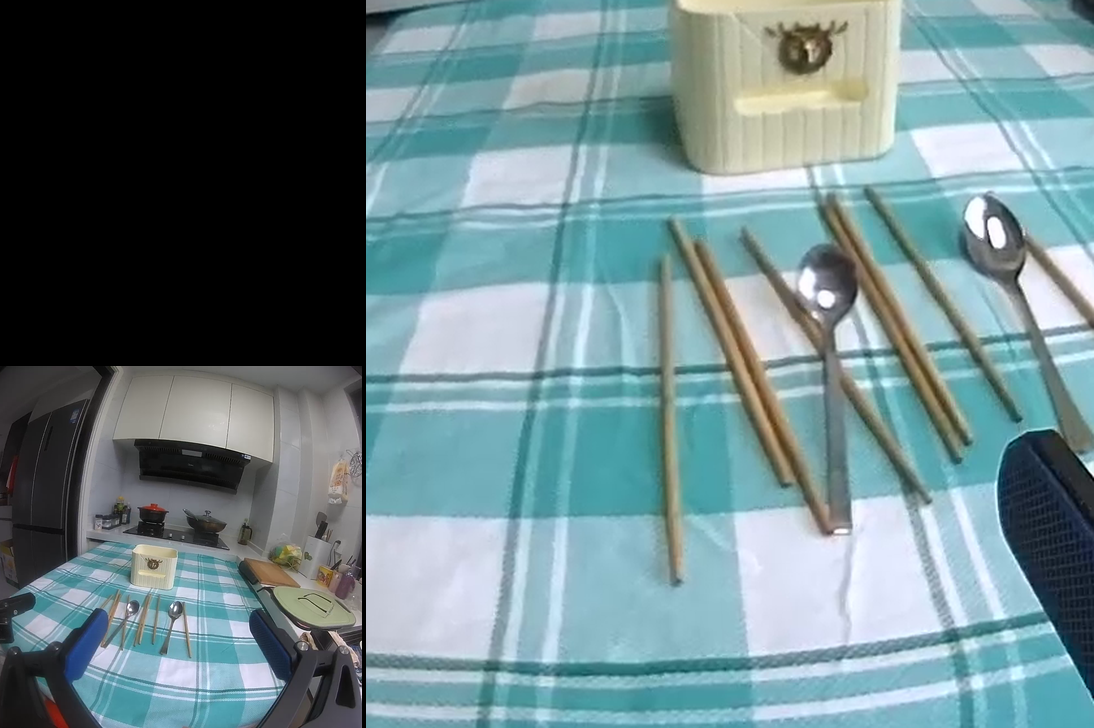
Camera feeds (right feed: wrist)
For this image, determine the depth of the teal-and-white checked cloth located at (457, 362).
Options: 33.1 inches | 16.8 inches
16.8 inches

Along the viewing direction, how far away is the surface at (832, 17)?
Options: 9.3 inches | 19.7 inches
19.7 inches

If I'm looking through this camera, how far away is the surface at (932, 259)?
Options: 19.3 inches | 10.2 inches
19.3 inches

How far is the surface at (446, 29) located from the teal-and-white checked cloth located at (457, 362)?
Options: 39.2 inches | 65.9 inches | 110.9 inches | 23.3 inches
23.3 inches

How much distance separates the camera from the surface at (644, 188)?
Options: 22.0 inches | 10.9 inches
22.0 inches

